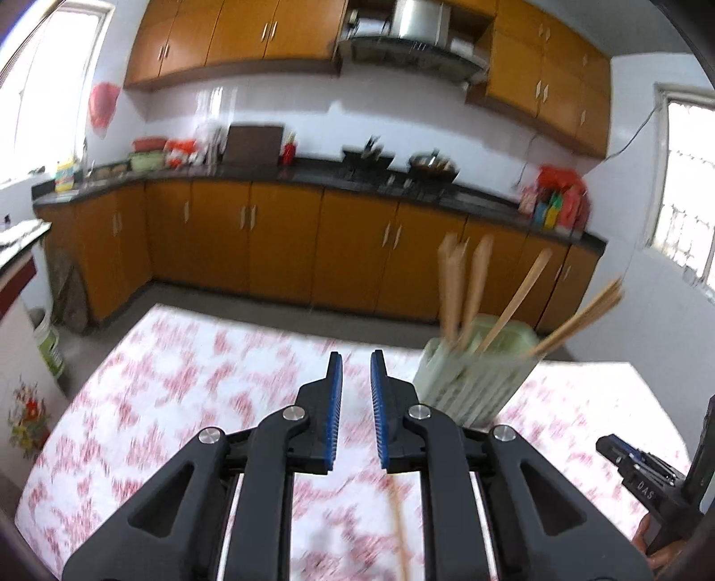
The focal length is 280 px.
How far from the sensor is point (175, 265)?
1.476m

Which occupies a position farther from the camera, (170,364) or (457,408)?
(170,364)

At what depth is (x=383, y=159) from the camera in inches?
54.43

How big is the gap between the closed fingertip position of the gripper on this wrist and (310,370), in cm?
27.1

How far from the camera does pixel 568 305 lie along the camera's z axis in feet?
5.160

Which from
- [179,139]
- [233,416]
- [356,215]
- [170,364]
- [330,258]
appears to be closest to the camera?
[233,416]

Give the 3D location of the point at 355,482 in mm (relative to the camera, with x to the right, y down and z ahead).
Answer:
(-1, 205, 243)

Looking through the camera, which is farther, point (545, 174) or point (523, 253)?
point (545, 174)

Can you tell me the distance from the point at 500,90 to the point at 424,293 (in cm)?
135.0

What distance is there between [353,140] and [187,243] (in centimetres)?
124.7

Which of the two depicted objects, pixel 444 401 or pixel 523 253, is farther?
pixel 523 253

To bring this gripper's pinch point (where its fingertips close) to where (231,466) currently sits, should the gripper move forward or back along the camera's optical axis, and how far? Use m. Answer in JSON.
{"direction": "back", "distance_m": 0.070}

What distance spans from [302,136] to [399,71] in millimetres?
822

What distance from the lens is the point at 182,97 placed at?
56.34 inches

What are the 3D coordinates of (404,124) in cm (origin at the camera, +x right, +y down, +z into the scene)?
(32.3, -111.7, 159.6)

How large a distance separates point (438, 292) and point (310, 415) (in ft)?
5.083

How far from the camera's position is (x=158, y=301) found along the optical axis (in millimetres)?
1405

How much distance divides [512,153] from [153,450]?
232.9cm

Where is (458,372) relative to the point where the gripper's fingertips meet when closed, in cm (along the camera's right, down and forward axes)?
(10.4, 4.9, 12.9)

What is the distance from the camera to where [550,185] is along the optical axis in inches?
61.96

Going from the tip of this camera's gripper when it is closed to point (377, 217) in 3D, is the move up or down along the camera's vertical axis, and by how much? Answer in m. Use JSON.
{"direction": "up", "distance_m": 0.400}

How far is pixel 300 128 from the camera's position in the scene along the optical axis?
5.292 feet

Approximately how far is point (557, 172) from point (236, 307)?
246.4cm

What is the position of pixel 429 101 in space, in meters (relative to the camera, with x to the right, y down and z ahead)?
(0.495, -1.287, 1.513)

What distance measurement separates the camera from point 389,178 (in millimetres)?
1492

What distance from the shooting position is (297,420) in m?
0.072

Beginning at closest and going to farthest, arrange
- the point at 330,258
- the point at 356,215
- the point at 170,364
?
1. the point at 170,364
2. the point at 356,215
3. the point at 330,258
